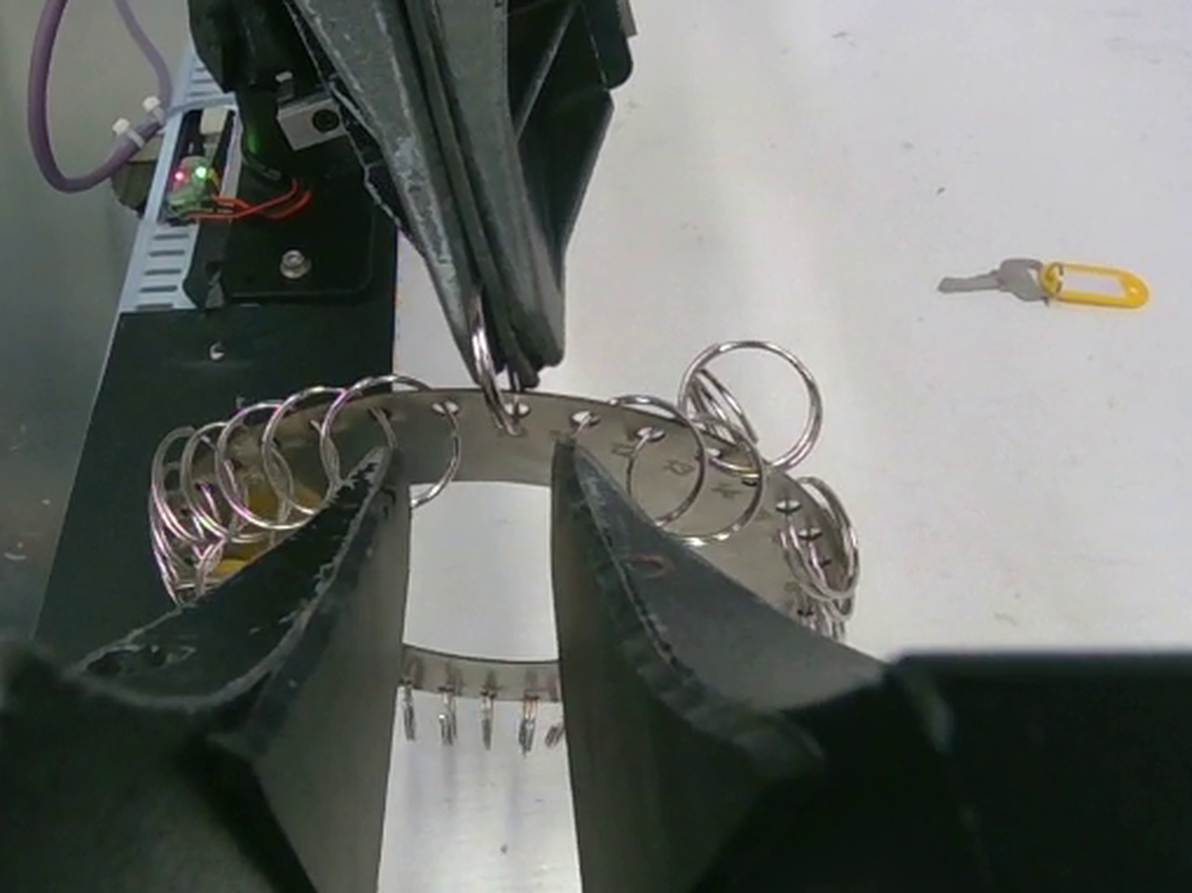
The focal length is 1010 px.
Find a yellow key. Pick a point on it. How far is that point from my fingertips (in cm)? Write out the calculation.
Where the fingertips would meet: at (478, 471), depth ~ 14.9 cm
Yellow key: at (1087, 284), depth ~ 46.4 cm
Ahead = object depth - fingertip depth = 46.4 - 14.9 = 31.5 cm
Right of the fingertips ~ 28.0 cm
Down from the fingertips ~ -4.9 cm
Distance = sqrt(ahead**2 + right**2 + down**2) = sqrt(31.5**2 + 28.0**2 + (-4.9)**2) = 42.4 cm
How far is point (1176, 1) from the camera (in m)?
0.609
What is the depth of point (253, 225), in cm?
48.5
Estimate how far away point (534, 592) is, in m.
0.373
